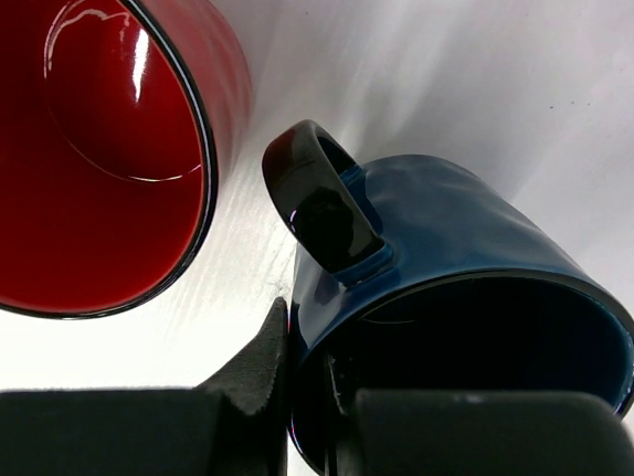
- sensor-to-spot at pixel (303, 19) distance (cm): 15.4
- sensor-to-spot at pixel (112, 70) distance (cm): 15.8
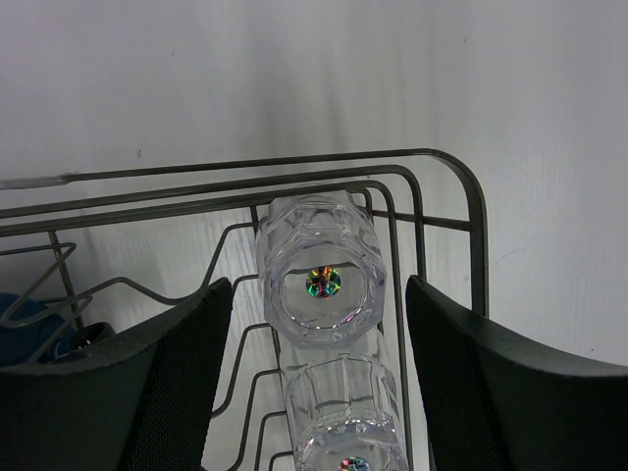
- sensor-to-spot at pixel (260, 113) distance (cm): 21.5
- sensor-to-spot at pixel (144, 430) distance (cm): 7.9
